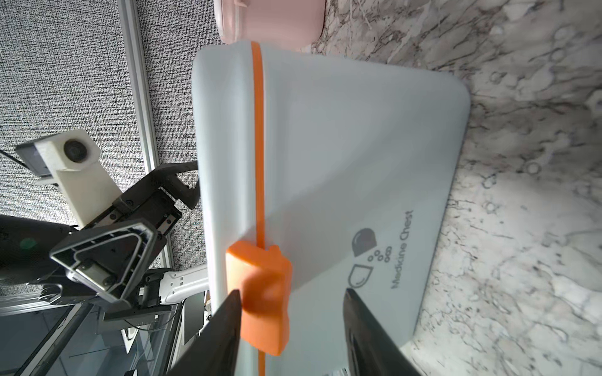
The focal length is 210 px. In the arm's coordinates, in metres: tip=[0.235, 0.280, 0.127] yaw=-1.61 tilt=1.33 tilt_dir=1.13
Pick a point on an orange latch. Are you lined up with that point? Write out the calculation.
Orange latch: at (261, 280)
Going straight down, the gripper lands at: (294, 302)
Gap right in the image ≈ 0.002 m
Gap up in the image ≈ 0.013 m
Image right, in the arm's axes = (cos(yaw), sin(yaw)) = (cos(-1.61), sin(-1.61)) = (-0.039, -0.999)
Image up, in the arm's axes = (-sin(yaw), cos(yaw)) = (0.999, -0.039)
Move = gap right × image right + gap up × image up = 0.002 × (-0.039, -0.999) + 0.013 × (0.999, -0.039) = (0.013, -0.003) m
Target = tip + move = (0.235, 0.280) + (0.013, -0.003) = (0.248, 0.277) m
Length of the move = √(0.013² + (-0.003)²) = 0.013 m
Lined up (within 0.02 m)? 0.013 < 0.02, so yes
